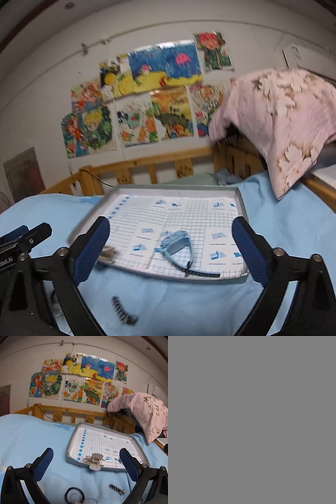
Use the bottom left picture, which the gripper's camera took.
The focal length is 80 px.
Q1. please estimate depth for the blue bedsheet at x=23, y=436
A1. 21.1 cm

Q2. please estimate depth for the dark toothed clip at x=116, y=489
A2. 14.9 cm

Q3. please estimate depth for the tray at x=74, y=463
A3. 21.8 cm

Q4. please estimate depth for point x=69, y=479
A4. 17.7 cm

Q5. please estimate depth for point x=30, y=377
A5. 87.7 cm

